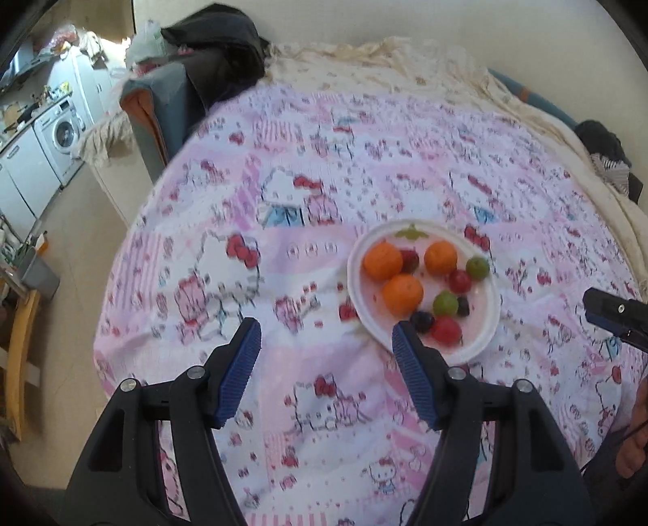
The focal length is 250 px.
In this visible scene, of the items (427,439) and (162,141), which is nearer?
(427,439)

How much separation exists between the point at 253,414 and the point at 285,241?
0.192 m

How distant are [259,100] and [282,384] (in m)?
0.556

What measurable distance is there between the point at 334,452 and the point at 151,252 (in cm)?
29.3

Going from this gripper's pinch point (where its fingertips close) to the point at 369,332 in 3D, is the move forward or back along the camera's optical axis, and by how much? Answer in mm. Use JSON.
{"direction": "forward", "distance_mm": 108}

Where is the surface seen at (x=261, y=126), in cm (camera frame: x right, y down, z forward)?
(-12.5, -26.1, 42.8)

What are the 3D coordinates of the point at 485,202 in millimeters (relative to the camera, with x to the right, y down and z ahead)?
(283, -101, 369)

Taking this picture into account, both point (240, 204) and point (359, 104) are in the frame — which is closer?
point (240, 204)

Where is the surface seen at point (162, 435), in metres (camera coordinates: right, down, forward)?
(-0.139, 0.151, 0.138)

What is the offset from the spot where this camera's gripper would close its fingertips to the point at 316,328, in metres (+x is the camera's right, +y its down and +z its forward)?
(-0.009, 0.033, 0.110)

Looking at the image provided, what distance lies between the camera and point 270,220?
300mm

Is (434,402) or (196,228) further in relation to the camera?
(196,228)

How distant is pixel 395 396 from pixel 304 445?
0.322 ft

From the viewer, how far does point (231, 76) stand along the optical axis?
727 mm

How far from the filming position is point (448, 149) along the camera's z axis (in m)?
0.464

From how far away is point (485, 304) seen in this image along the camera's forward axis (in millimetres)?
262

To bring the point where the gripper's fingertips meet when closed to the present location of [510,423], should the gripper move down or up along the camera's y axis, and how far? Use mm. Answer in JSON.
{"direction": "down", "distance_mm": 18}

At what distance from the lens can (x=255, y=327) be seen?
0.111 m

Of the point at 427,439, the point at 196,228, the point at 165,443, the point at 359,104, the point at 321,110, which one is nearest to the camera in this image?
the point at 165,443

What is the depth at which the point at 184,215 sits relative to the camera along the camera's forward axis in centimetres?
27.7

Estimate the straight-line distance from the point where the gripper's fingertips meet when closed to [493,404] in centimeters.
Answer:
9.2

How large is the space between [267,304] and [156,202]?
207 millimetres

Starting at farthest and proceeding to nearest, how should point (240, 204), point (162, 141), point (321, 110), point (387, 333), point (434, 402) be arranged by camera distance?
point (321, 110) > point (162, 141) > point (240, 204) > point (387, 333) > point (434, 402)

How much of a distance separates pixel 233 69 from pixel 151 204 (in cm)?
85.1

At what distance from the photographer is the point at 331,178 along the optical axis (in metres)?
0.374

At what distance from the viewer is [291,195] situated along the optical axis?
0.338 meters

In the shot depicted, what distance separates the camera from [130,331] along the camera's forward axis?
0.199 metres
